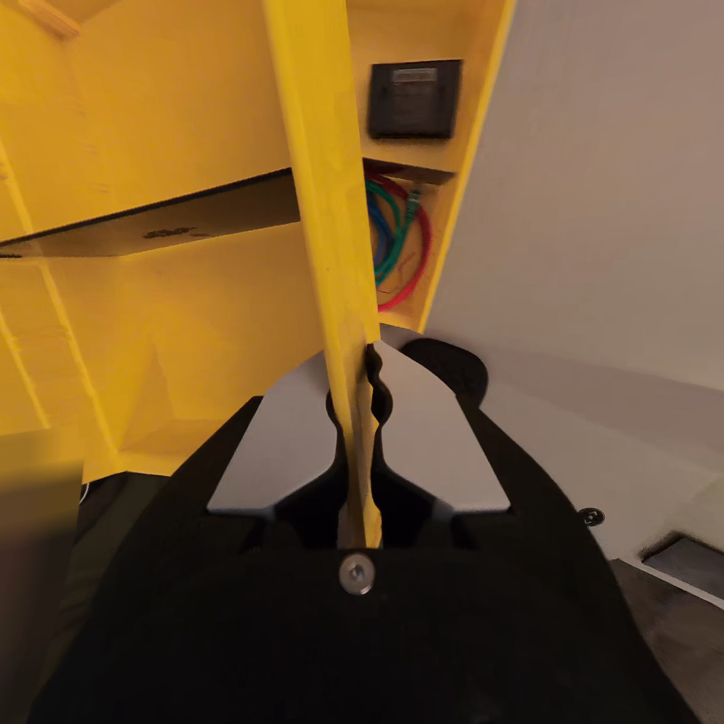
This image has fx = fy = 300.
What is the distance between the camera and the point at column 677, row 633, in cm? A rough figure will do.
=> 134 cm
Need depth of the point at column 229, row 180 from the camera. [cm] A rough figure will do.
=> 17 cm
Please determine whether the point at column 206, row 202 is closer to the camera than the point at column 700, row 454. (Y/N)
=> Y
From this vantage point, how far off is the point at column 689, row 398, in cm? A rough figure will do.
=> 35 cm
